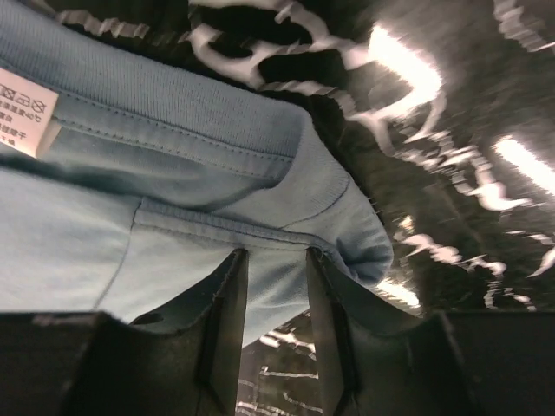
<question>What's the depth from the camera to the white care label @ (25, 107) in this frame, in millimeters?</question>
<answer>103 millimeters</answer>
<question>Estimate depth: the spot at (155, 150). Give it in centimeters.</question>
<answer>11 centimeters</answer>
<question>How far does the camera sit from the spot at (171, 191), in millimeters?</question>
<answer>128 millimeters</answer>
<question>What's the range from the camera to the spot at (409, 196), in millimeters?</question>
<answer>129 millimeters</answer>
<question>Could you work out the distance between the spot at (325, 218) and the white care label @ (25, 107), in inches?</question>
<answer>4 inches</answer>
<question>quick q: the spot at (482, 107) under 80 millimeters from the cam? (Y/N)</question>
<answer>N</answer>
